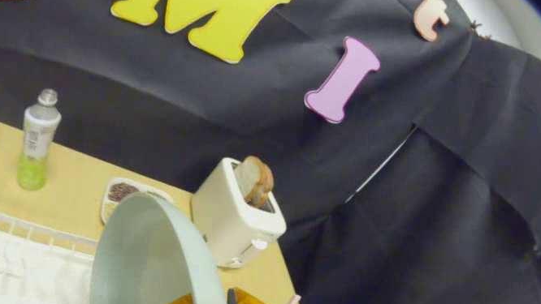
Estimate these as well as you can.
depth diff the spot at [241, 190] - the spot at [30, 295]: 35.3 centimeters.
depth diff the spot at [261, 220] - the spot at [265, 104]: -22.5 centimeters.
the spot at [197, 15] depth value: 52.7 centimeters.
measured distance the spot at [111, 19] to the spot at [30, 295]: 65.0 centimeters.
